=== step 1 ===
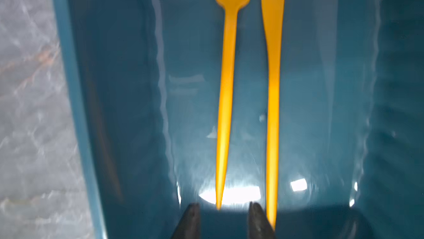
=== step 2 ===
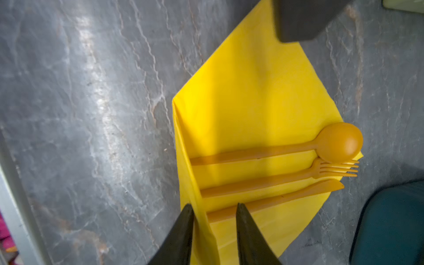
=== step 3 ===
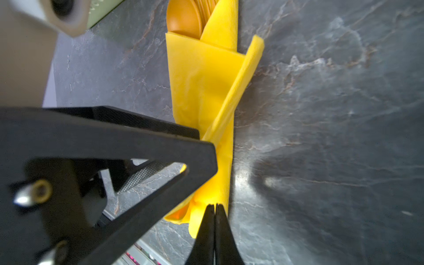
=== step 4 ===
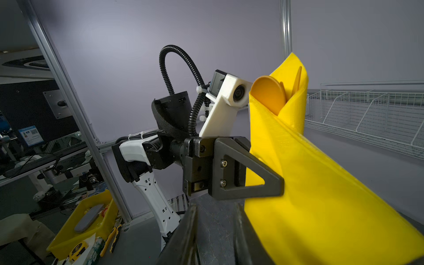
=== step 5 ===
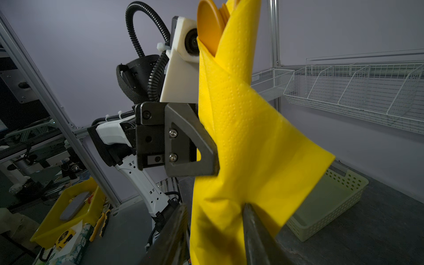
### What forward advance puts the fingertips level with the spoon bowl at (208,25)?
approximately 2.0 inches

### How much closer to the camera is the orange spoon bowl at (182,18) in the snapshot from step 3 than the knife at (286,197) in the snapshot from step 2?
1.3 inches

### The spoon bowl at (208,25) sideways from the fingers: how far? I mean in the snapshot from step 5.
0.1 inches left

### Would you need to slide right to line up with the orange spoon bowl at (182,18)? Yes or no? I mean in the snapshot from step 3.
no

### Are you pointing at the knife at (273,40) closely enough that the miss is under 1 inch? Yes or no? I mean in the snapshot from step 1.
no

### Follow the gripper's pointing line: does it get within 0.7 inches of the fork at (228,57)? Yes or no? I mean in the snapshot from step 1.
no

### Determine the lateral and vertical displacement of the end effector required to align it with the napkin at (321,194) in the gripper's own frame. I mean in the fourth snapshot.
2.8 inches right, 0.2 inches up

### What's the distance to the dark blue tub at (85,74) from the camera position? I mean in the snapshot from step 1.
approximately 3.3 inches

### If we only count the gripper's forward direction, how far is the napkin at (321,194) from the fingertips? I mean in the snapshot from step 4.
approximately 0.3 inches

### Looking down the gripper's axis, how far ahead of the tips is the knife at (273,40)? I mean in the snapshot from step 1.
approximately 2.8 inches

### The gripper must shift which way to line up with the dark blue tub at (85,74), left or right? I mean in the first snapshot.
left

